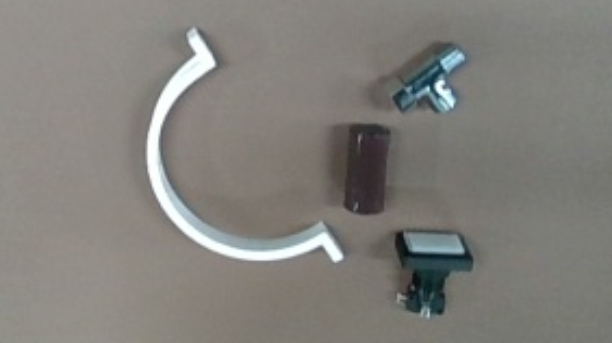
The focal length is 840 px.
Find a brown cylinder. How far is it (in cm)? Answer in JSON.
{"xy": [367, 142], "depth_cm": 59.6}
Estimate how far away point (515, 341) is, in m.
0.651
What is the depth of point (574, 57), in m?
0.600
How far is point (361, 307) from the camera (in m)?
0.650
